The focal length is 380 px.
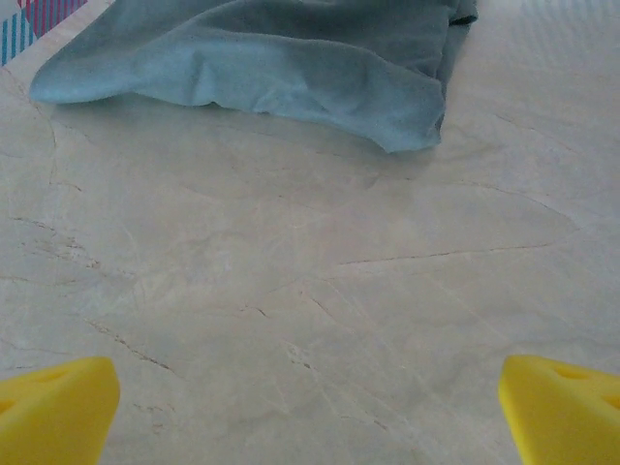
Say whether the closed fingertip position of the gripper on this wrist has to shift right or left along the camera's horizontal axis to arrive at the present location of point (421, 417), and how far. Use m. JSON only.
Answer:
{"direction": "right", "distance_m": 0.040}

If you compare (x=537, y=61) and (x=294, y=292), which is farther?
(x=537, y=61)

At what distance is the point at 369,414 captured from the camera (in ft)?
0.432

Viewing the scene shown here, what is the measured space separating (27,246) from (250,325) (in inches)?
4.30

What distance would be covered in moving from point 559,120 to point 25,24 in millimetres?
427

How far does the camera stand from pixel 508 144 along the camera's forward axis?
0.219 m

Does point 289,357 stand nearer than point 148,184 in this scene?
Yes

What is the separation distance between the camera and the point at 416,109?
18.0cm

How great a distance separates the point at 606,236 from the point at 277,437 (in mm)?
176

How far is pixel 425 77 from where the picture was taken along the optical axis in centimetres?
18.3

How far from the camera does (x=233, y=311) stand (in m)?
0.153

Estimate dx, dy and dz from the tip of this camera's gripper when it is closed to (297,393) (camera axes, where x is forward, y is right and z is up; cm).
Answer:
(4.2, -0.3, -2.2)

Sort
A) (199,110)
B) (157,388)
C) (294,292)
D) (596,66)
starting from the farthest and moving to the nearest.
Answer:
(596,66) > (199,110) > (294,292) > (157,388)

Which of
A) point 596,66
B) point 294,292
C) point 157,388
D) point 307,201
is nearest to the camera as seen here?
point 157,388

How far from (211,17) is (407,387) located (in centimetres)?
19.5

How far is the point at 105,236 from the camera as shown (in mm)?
174

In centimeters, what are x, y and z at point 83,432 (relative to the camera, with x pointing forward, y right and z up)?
(8.1, -4.7, -4.3)

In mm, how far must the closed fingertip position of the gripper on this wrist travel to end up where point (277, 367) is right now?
51

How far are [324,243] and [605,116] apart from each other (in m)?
0.207

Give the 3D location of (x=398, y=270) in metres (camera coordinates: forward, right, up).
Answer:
(0.166, 0.041, -0.016)

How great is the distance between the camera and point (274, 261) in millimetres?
168

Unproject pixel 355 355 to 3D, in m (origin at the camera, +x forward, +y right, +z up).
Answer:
(0.144, 0.019, -0.046)

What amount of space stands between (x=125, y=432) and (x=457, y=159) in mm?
199

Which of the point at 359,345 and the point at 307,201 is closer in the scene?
the point at 359,345

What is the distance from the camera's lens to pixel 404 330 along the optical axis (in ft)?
0.492

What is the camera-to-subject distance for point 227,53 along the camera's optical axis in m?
0.182

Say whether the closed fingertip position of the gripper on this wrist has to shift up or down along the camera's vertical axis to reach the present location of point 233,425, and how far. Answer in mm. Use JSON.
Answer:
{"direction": "down", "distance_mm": 30}
